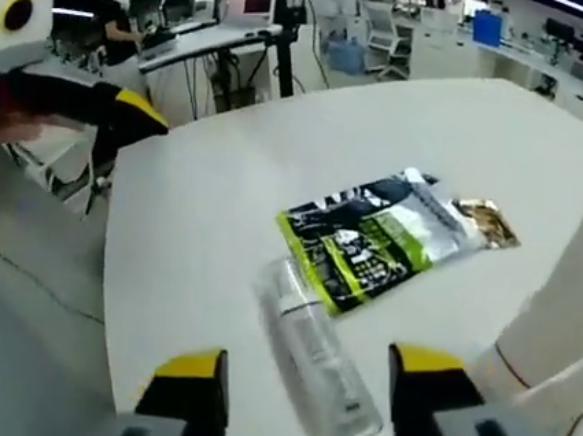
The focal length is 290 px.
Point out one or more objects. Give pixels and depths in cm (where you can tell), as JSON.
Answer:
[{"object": "clear bottle", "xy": [317, 361]}, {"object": "white table", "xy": [200, 210], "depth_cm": 27.5}]

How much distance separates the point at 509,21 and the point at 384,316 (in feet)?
17.94

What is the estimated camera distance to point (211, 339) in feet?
0.57

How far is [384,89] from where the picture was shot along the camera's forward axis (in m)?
0.53

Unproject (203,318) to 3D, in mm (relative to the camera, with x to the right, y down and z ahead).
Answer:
(-62, 70, 186)

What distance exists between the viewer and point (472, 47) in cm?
172.9

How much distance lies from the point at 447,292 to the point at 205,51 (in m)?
0.49

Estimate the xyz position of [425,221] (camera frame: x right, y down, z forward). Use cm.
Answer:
(11.9, 0.3, 23.6)

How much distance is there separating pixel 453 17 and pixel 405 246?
3069 mm

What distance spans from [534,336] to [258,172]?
293 millimetres

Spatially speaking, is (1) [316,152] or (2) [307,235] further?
(1) [316,152]

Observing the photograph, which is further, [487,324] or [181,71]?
[181,71]

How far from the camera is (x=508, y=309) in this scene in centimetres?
16.3

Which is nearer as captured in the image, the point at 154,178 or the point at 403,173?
the point at 403,173

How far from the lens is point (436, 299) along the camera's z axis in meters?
0.18

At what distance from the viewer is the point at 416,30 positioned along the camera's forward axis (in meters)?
2.16

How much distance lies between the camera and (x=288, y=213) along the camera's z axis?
0.26 m

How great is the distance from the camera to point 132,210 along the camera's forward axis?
286mm
